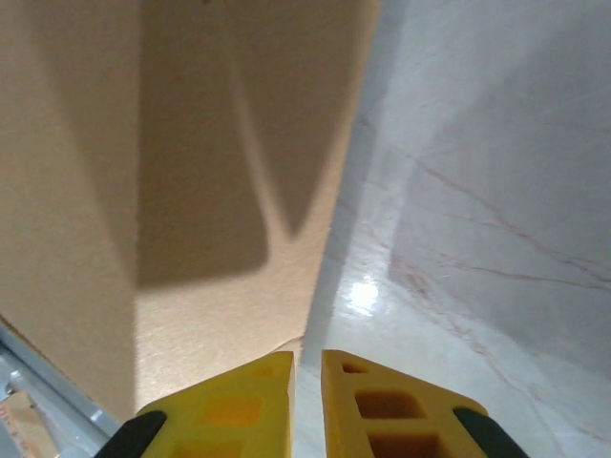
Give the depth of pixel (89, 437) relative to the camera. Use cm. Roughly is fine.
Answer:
about 26 centimeters
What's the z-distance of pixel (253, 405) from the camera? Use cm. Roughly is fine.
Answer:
about 7 centimeters
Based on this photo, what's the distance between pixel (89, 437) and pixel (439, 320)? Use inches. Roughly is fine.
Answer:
about 11 inches
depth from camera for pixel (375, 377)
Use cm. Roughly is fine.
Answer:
about 7 centimeters
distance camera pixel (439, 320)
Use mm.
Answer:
about 108 millimeters
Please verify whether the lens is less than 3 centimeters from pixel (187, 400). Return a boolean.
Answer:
false
